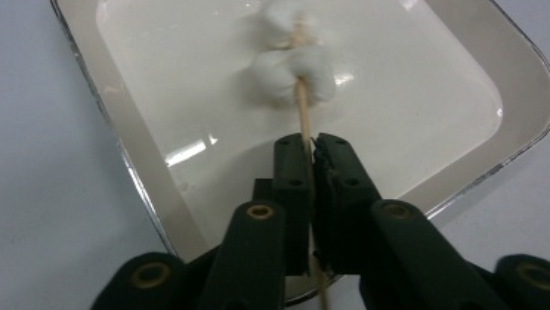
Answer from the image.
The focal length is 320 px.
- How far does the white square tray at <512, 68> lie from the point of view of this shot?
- 5.0in
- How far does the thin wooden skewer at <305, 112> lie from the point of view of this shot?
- 4.1in
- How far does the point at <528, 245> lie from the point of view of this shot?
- 4.5in
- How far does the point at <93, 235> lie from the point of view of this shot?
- 4.1in
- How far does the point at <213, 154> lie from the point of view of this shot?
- 4.5in
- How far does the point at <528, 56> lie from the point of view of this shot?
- 4.8in
